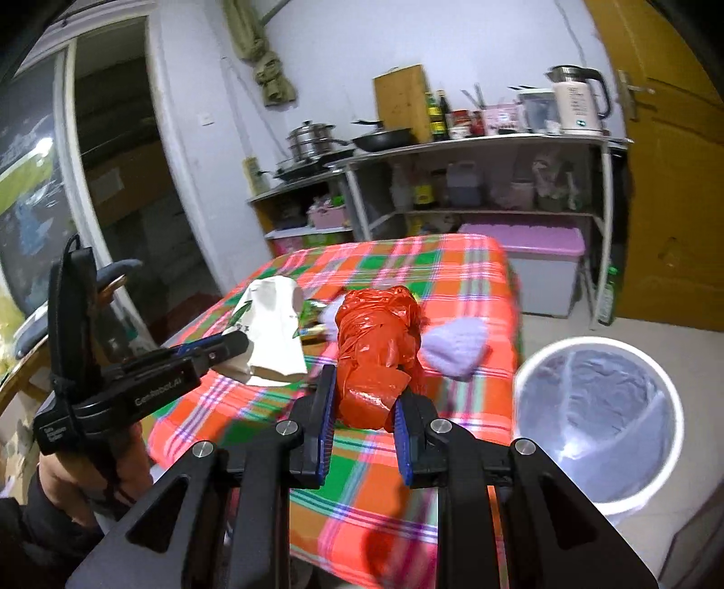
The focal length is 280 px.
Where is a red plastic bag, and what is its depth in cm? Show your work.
Location: (378, 324)
Edge pixels: (338, 359), (417, 358)
Size in pixels = √((417 - 338)² + (359 - 358)²) = 79 px
True size ≈ 3.7 cm
Distance from the camera = focal length · true size / size in pixels = 280 · 3.7 / 79 = 13.1 cm
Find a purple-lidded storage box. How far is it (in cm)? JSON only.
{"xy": [544, 254], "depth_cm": 83.4}
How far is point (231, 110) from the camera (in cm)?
124.4
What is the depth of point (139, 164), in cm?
182.7
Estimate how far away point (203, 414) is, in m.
0.296
